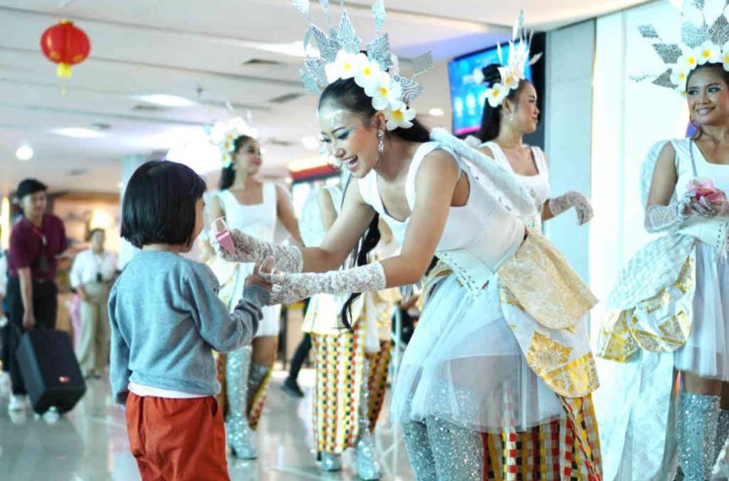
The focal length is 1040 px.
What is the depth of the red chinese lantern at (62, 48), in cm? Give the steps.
Edge pixels: (52, 25), (80, 63)
Physical size ≈ 27.3 cm
Size in pixels = √((80 − 52)² + (63 − 25)²) = 47 px
Distance = focal length × physical size / size in pixels = 1040 × 27.3 / 47 = 604.1 cm
